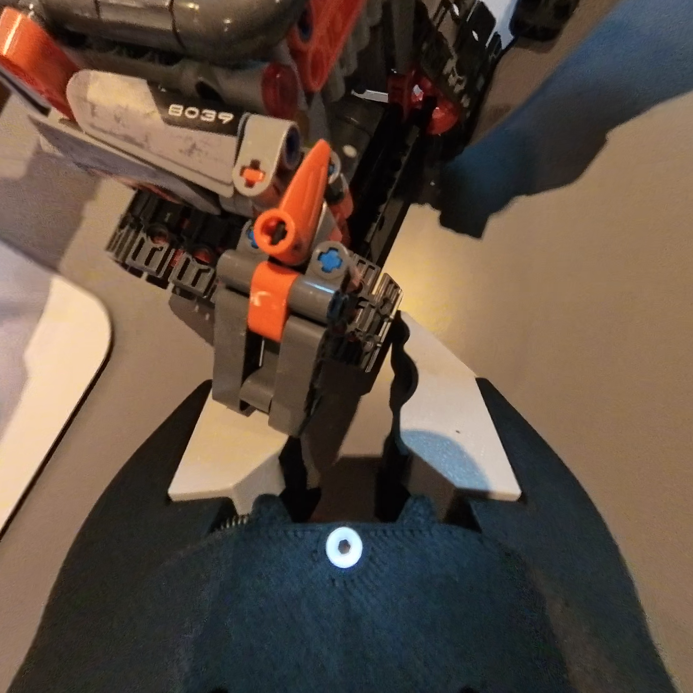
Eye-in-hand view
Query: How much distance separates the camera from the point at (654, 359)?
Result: 5.4 in
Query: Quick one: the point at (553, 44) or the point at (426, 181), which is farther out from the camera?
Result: the point at (426, 181)
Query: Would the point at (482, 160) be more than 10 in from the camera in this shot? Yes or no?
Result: no
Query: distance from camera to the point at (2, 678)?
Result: 5.9 in
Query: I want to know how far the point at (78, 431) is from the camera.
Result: 6.5 in
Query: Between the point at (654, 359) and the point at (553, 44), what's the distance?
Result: 5.4 in
